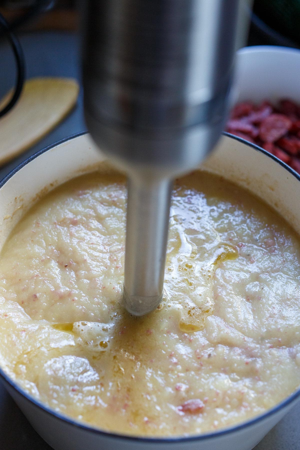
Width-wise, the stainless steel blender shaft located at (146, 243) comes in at 2.7 centimetres.
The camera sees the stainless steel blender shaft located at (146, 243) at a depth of 49.9 centimetres.
